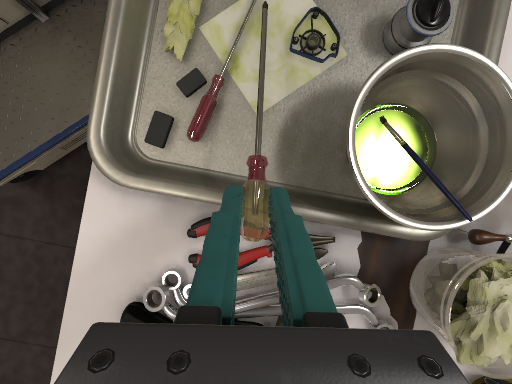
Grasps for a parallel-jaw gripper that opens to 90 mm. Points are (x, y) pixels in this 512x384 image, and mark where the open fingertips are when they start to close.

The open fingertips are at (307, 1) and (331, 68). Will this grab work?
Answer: Yes

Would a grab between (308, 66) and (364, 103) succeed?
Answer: No

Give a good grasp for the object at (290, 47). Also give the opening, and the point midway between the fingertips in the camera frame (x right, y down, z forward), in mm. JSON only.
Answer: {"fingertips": [[288, 20], [344, 61]], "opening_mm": 62, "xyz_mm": [55, -137, 229]}

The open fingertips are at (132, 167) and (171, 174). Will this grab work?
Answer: No

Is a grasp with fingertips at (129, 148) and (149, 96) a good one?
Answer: No

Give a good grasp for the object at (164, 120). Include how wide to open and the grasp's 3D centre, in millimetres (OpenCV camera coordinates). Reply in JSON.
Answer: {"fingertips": [[154, 153], [168, 108]], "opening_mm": 43, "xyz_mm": [-86, -55, 227]}

